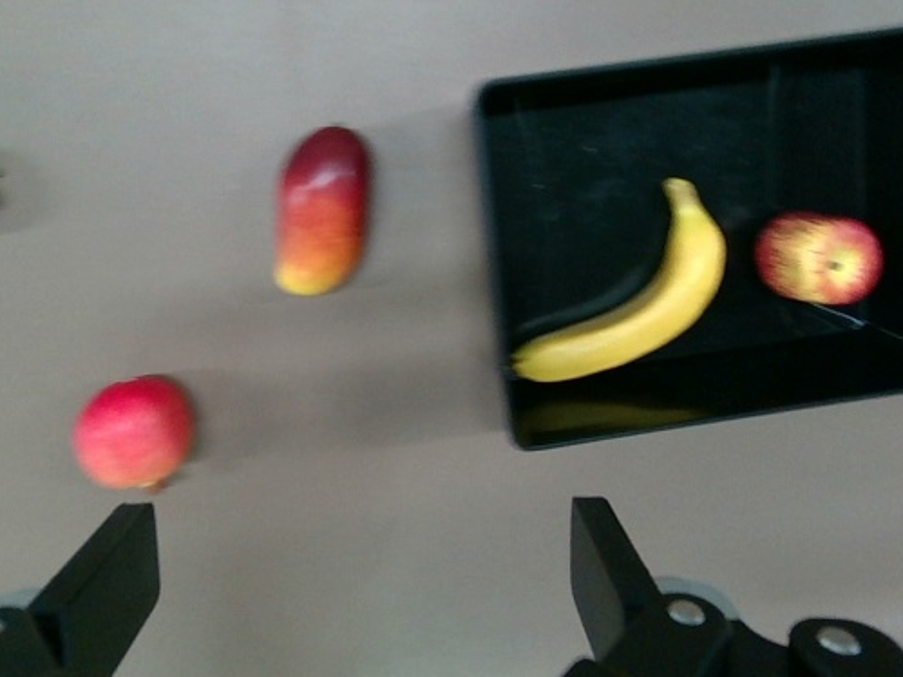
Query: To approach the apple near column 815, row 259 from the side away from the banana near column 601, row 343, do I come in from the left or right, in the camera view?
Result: right
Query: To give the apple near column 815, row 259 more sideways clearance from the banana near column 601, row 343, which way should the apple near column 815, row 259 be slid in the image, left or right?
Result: right
